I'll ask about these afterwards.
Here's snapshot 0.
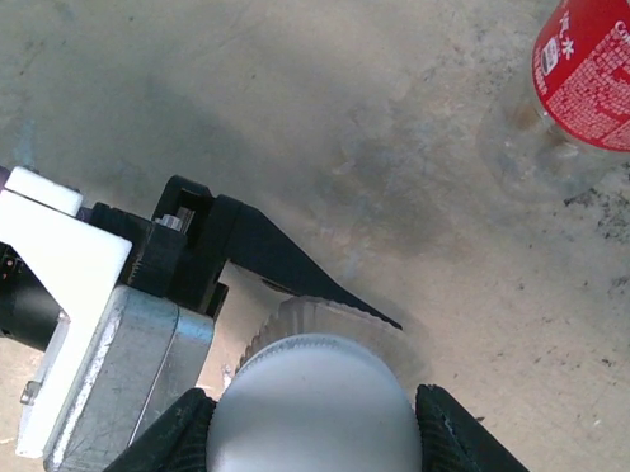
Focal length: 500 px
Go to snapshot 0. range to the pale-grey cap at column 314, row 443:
0.09 m.
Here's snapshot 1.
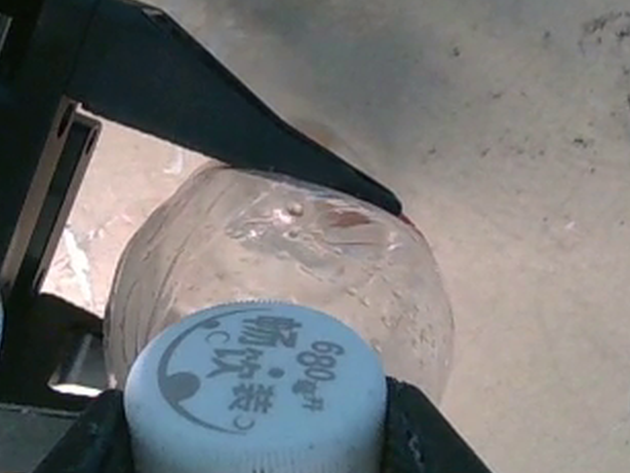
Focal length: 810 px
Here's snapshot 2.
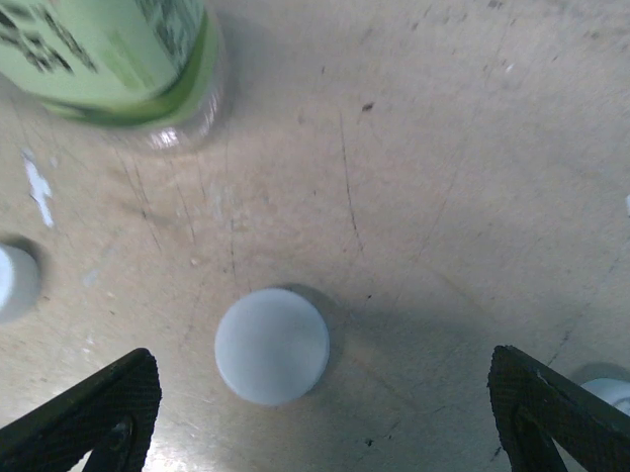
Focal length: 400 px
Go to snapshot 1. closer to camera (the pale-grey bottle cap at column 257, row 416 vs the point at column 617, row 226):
The pale-grey bottle cap at column 257, row 416.
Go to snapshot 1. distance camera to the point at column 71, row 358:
0.20 m.
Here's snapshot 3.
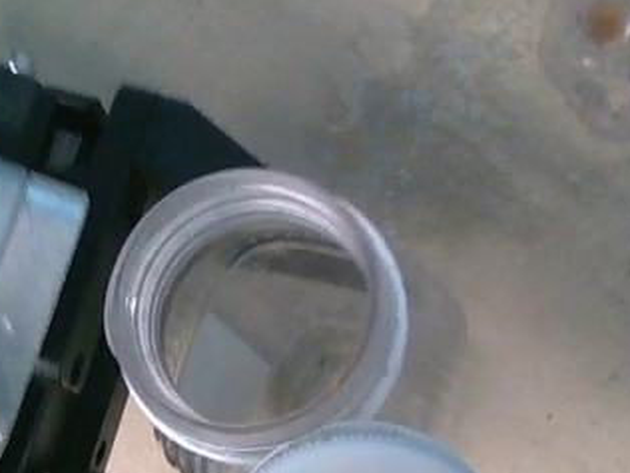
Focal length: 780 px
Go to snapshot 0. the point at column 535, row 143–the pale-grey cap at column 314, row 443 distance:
0.27 m.
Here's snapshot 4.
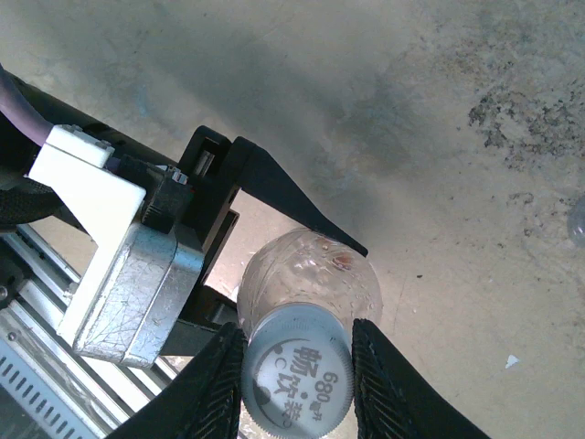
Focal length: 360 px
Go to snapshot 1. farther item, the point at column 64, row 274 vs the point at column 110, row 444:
The point at column 64, row 274.
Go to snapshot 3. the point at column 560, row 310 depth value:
0.29 m.
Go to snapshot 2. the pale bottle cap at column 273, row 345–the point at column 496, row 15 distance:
0.17 m.
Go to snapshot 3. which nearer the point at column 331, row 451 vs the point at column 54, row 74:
The point at column 331, row 451.
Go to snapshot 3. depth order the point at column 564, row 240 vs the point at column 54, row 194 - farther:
The point at column 564, row 240.
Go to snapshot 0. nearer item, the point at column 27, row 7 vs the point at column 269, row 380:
The point at column 269, row 380.
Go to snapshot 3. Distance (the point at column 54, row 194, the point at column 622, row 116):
0.25 m.
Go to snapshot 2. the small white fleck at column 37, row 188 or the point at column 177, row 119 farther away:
The small white fleck at column 37, row 188.
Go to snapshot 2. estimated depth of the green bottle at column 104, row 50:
0.10 m.
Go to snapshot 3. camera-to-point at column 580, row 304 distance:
0.29 m.
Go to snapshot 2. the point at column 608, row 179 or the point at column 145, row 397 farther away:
The point at column 608, row 179.
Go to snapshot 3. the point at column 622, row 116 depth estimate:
0.31 m.
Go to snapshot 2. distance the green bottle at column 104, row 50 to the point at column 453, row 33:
0.14 m.
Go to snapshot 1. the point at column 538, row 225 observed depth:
0.34 m.
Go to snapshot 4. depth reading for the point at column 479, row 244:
0.33 m.
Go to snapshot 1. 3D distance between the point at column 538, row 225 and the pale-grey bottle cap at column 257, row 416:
0.27 m.
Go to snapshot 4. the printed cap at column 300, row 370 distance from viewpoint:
0.09 m.
